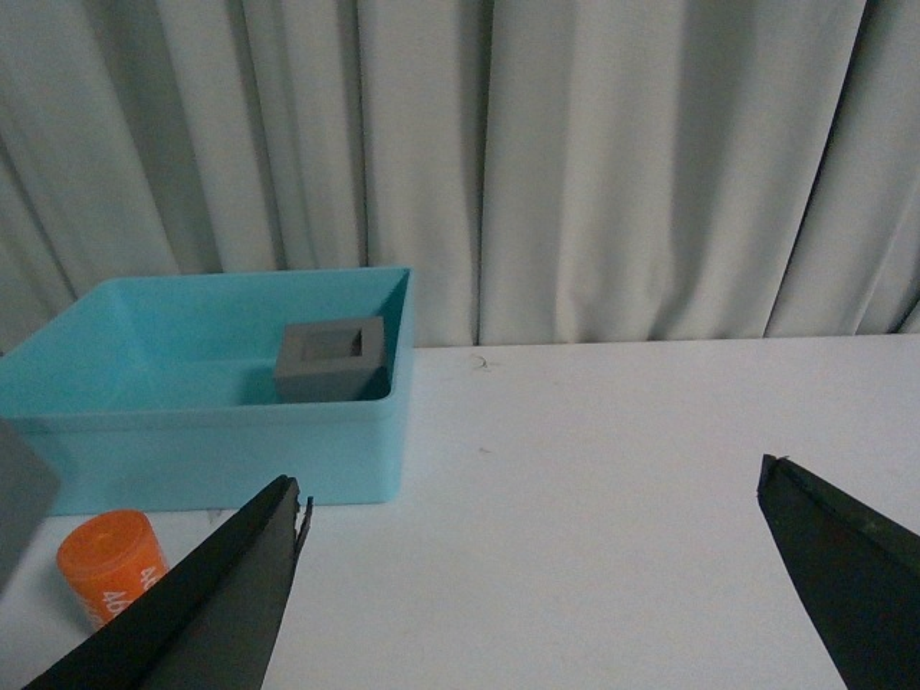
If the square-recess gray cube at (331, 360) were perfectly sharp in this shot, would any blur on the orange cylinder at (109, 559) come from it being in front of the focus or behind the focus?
in front of the focus
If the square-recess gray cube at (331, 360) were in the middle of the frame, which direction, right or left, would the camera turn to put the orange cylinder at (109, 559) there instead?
left
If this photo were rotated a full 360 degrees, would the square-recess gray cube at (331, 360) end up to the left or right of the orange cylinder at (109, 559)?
right
